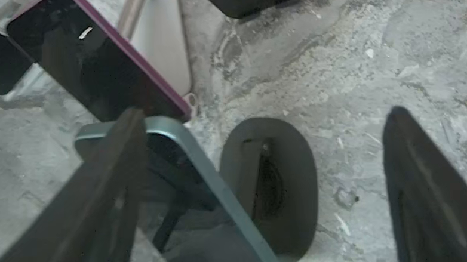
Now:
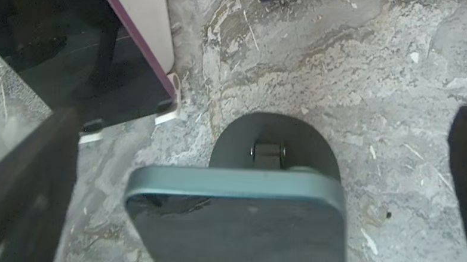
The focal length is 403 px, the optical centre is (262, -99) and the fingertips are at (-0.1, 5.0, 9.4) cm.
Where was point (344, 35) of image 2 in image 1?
[312, 43]
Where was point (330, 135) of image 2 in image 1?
[306, 131]
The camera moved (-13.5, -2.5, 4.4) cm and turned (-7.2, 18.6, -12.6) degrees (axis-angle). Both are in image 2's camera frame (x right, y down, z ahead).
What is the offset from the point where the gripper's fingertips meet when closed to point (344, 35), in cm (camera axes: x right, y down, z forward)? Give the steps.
Match in image 1: (312, 43)
Lens distortion: small
Corrected for the turn = (312, 43) rotated by (7.2, -18.6, 12.6) degrees = (155, -16)
Shift in x = 155 - 344 = -189 px
Pixels from centre = 155 - 262 = -107 px
Depth = (focal length × move right - pixels from centre × move ahead) / shift = (403 × (-13.5) - (-107) × 4.4) / (-189) = (-5440.5 - (-470.8)) / (-189) = -4969.7 / (-189) = 26.3 cm
Right of the camera ≈ 5.4 cm
Down from the camera ≈ 8.2 cm
Offset = (right, down, depth) - fingertips = (5.4, 8.2, 26.3) - (-0.1, 5.0, 9.4) = (5.5, 3.2, 16.9) cm
Would closing now pinch that exact spot? no
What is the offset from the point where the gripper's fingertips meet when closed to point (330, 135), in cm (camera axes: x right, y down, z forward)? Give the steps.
Match in image 1: (306, 131)
Lens distortion: small
Corrected for the turn = (306, 131) rotated by (7.2, -18.6, 12.6) degrees = (131, 65)
Shift in x = 131 - 330 = -199 px
Pixels from centre = 131 - 262 = -131 px
Depth = (focal length × move right - pixels from centre × move ahead) / shift = (403 × (-13.5) - (-131) × 4.4) / (-199) = (-5440.5 - (-576.4)) / (-199) = -4864.1 / (-199) = 24.4 cm
Right of the camera ≈ 4.2 cm
Down from the camera ≈ 13.3 cm
Offset = (right, down, depth) - fingertips = (4.2, 13.3, 24.4) - (-0.1, 5.0, 9.4) = (4.3, 8.3, 15.0) cm
Would closing now pinch that exact spot? no
